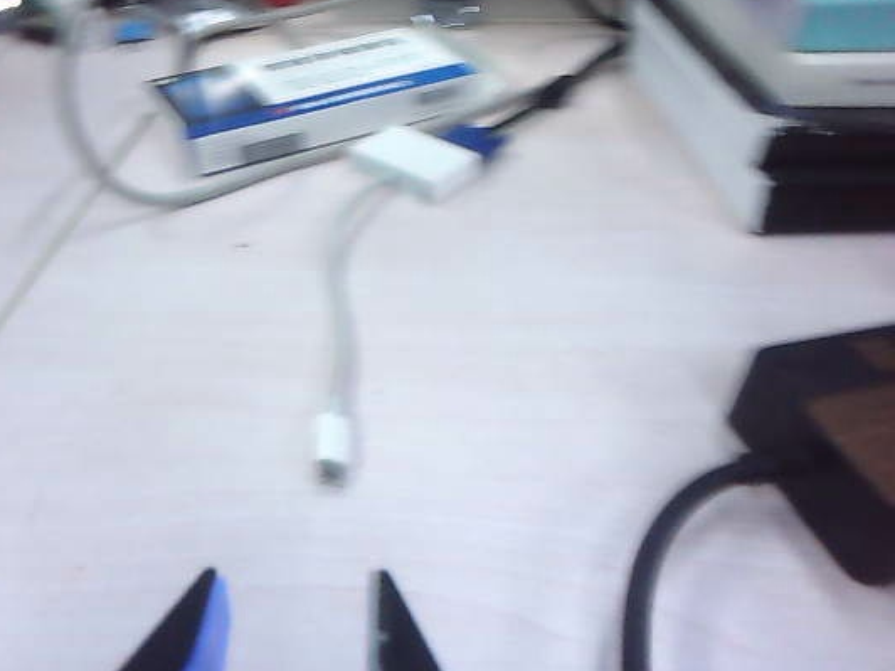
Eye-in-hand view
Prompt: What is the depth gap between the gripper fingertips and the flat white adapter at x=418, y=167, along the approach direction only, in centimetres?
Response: ~29.8 cm

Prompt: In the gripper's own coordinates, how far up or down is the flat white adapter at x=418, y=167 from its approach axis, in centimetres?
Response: 6.1 cm down

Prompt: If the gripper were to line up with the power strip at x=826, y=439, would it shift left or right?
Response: Right

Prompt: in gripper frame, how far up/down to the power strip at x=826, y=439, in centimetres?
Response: 6.9 cm down

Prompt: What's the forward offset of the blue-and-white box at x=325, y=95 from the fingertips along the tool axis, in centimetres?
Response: ~37.0 cm

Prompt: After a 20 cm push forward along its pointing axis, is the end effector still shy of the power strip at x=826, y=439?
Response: No

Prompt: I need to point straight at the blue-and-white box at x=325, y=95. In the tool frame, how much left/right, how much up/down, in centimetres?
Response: 2.1 cm left and 4.4 cm down

